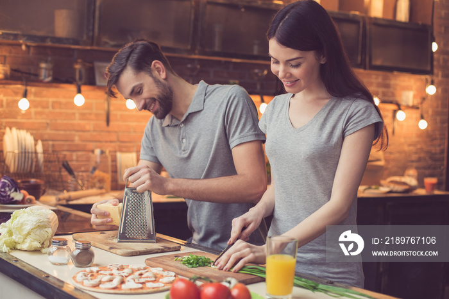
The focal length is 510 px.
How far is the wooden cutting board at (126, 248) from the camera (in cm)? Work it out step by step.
Edges: (73, 233), (174, 251)
Actual size ≈ 34.9 cm
Apparent size = √((174 − 73)² + (251 − 233)²) = 103 px
Depth = focal length × actual size ÷ apparent size = 510 × 34.9 ÷ 103 = 172.8 cm
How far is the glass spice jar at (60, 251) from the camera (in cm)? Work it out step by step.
Edges: (59, 237), (59, 265)
Actual size ≈ 8.1 cm
Apparent size = 265 − 237 = 28 px
Depth = focal length × actual size ÷ apparent size = 510 × 8.1 ÷ 28 = 147.5 cm
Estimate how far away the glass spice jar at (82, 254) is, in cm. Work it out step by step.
Edges: (82, 240), (82, 267)
Actual size ≈ 7.7 cm
Apparent size = 267 − 240 = 27 px
Depth = focal length × actual size ÷ apparent size = 510 × 7.7 ÷ 27 = 145.4 cm
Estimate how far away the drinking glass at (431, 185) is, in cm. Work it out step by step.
Edges: (430, 177), (430, 193)
Actual size ≈ 13.9 cm
Apparent size = 193 − 177 = 16 px
Depth = focal length × actual size ÷ apparent size = 510 × 13.9 ÷ 16 = 443.1 cm
